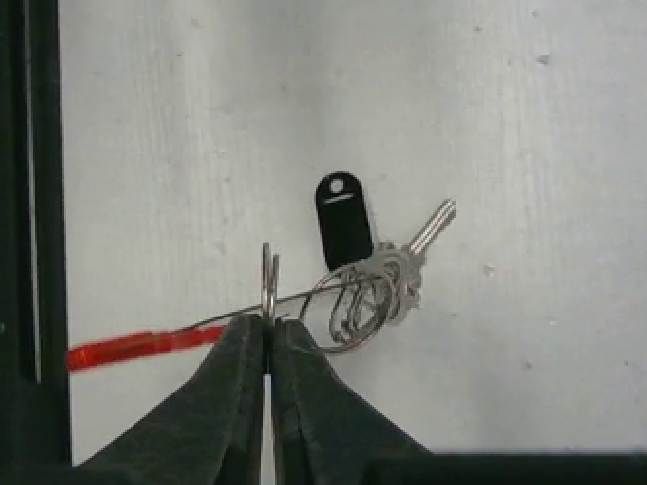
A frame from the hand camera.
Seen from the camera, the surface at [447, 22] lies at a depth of 34.1 cm.
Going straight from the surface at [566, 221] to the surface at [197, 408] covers 26.5 cm.
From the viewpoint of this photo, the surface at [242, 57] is 35.0 cm away.
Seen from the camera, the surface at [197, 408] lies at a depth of 9.7 cm.
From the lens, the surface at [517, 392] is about 33.1 cm away.
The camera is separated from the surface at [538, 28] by 33.7 cm.
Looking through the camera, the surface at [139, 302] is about 35.1 cm away.
